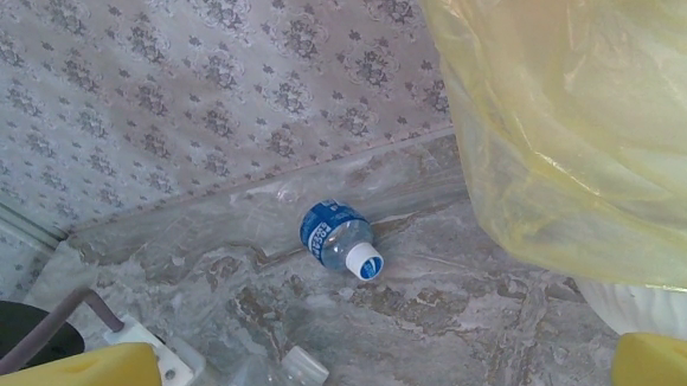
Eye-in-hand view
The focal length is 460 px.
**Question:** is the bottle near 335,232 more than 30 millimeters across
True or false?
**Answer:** True.

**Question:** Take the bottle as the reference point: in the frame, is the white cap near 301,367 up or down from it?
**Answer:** down

